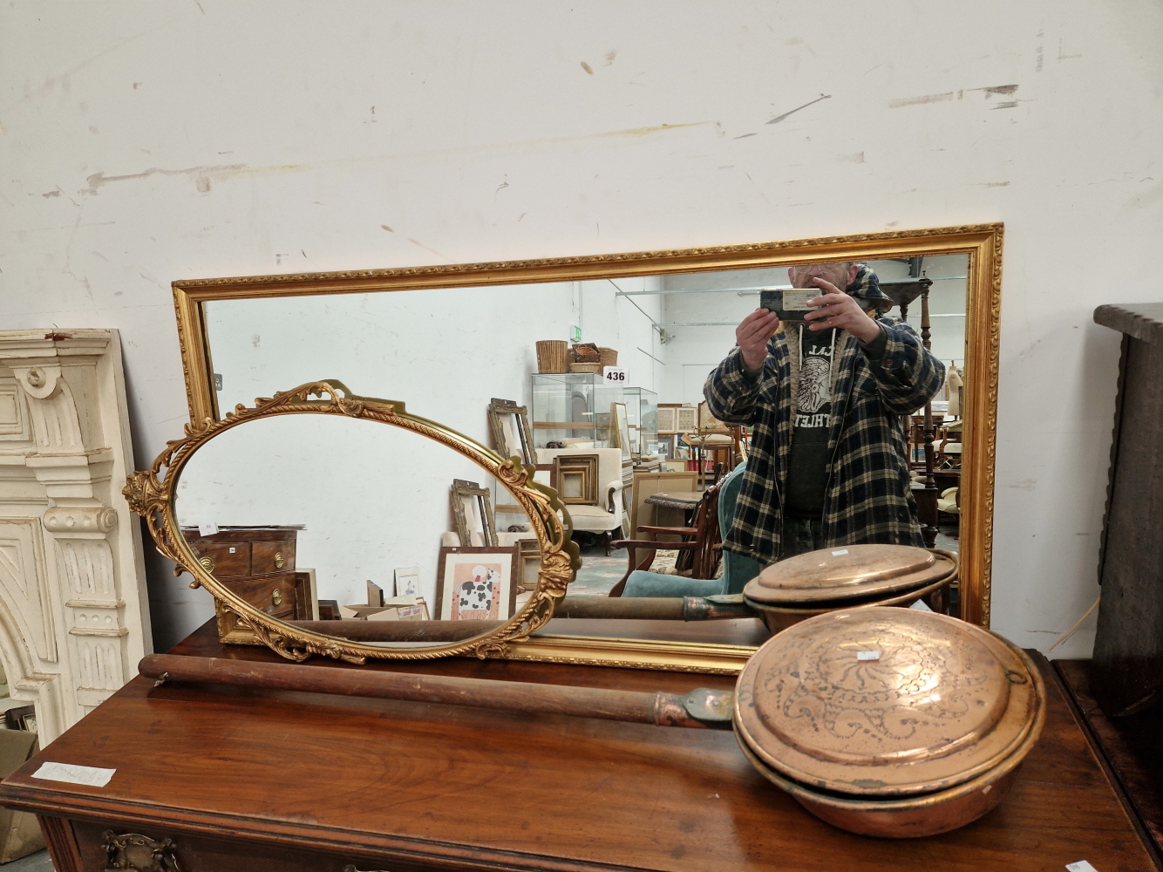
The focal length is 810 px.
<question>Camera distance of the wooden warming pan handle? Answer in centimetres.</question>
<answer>102.0</answer>
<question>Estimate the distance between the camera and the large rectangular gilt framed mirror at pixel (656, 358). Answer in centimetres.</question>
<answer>110.1</answer>
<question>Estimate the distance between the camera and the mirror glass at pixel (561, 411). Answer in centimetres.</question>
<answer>117.6</answer>
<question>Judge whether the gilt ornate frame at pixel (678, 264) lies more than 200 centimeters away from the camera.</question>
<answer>nope</answer>
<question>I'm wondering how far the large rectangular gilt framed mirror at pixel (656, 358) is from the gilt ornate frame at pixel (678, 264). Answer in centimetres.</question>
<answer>12.8</answer>
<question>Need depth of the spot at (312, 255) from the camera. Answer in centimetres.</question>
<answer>122.1</answer>
